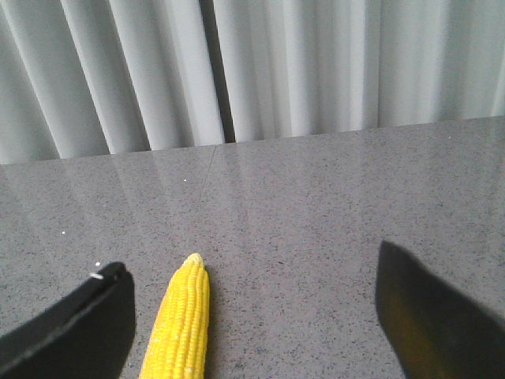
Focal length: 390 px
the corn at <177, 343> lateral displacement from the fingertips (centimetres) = left by 6.3
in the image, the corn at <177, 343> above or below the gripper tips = below
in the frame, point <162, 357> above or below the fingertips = below
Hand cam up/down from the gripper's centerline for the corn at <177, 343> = down
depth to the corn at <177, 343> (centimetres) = 32.0
